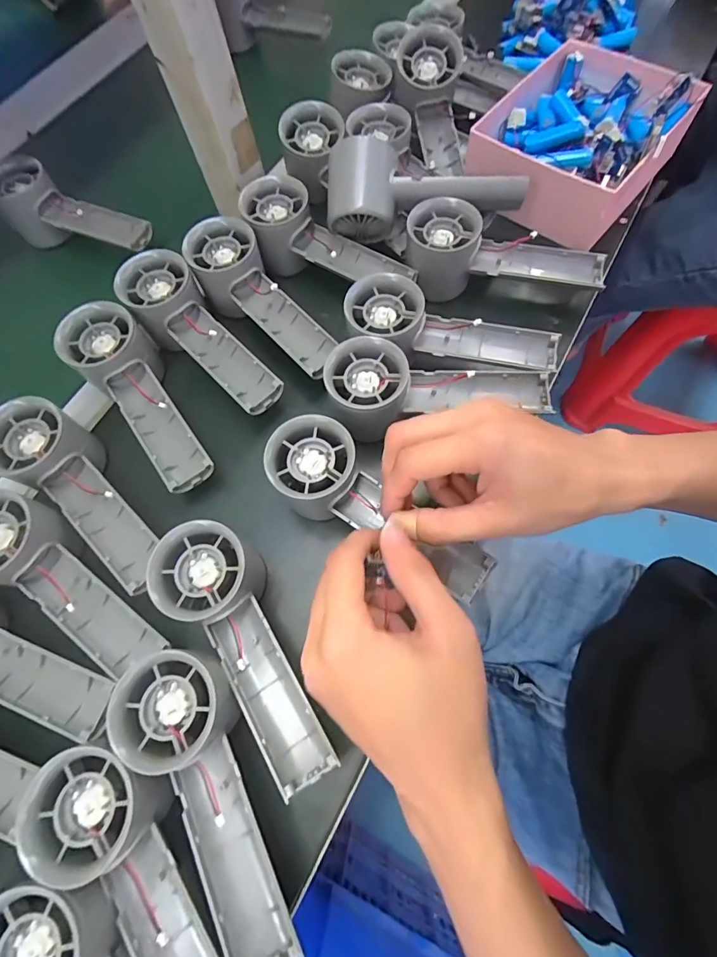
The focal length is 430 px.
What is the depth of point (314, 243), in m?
0.343
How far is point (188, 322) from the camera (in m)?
0.304
